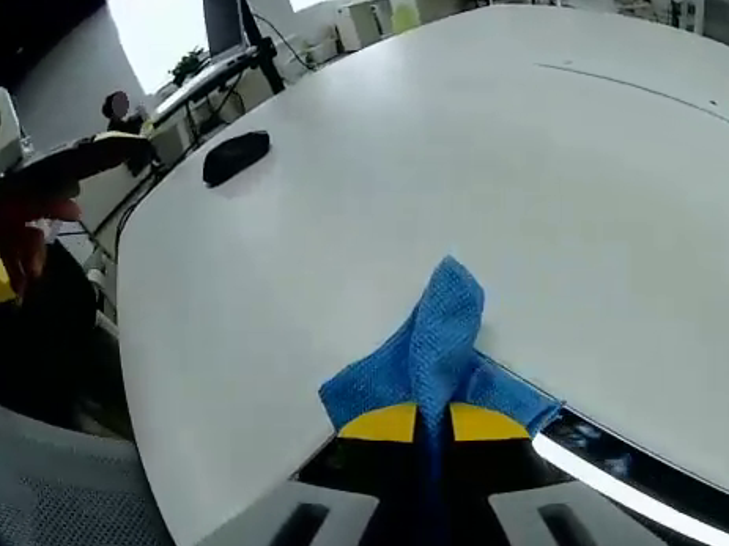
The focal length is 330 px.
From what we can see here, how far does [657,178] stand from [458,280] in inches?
7.71

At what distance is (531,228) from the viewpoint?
17.8 centimetres

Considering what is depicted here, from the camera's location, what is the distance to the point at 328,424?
0.489ft

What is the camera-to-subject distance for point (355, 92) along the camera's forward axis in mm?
438

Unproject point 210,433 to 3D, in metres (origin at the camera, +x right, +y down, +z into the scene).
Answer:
(-0.095, 0.096, 0.167)

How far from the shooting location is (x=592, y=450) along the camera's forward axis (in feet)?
0.306

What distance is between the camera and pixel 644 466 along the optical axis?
7.8cm

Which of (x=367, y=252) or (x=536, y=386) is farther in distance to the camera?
(x=367, y=252)

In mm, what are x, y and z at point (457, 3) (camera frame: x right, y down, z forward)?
(950, -3116, 2780)

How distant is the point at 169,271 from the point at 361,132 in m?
0.250

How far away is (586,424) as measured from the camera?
0.101 m

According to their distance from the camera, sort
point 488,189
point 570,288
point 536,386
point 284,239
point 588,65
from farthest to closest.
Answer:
point 588,65 > point 284,239 > point 488,189 > point 570,288 > point 536,386

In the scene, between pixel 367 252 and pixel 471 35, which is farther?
pixel 471 35

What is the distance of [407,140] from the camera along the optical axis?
0.290 m

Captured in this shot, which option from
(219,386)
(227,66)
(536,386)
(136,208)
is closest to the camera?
(536,386)

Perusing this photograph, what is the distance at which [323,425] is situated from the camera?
0.489ft

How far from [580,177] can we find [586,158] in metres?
0.027

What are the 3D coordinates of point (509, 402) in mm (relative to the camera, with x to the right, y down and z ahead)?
(51, 48, 107)

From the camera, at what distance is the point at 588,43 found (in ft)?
1.210

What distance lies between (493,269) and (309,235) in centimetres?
13.7

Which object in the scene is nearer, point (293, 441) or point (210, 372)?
point (293, 441)

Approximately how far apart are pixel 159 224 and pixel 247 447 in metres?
0.365

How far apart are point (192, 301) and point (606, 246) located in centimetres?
30.1
